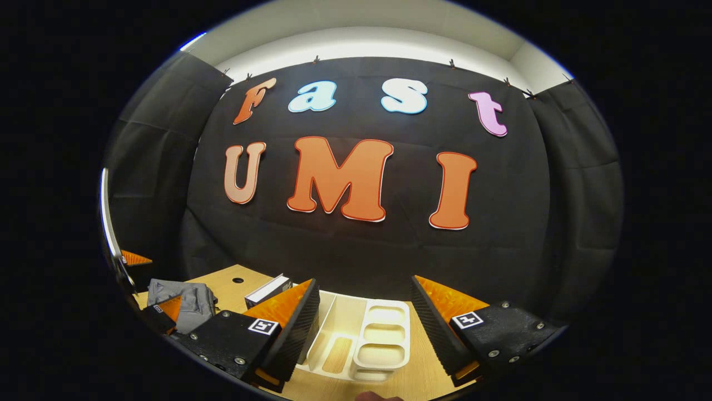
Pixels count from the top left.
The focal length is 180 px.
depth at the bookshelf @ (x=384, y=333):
10.1 inches
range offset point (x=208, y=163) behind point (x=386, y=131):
5.8 inches
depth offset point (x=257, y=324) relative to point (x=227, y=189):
-24.0 inches
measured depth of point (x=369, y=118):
21.5 inches
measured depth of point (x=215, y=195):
27.0 inches
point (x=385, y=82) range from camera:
20.9 inches
